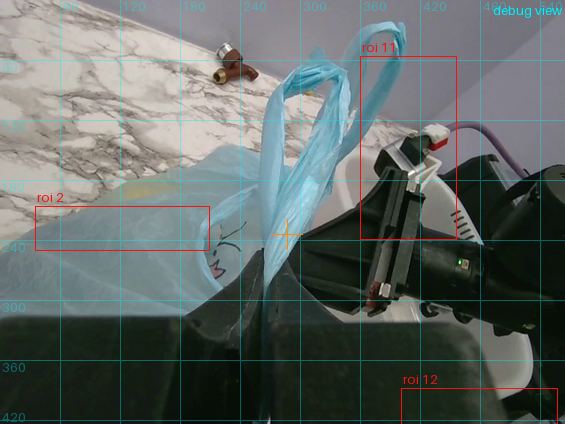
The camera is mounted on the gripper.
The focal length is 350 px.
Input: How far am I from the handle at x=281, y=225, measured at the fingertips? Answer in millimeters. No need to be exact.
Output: ~27 mm
